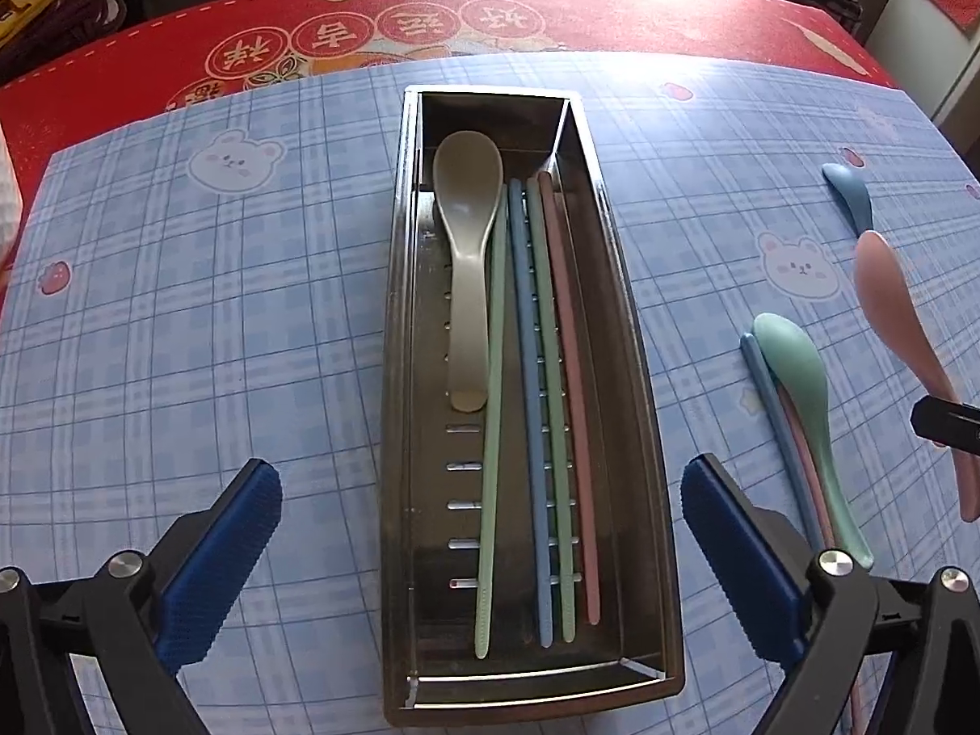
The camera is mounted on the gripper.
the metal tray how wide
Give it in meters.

0.095 metres

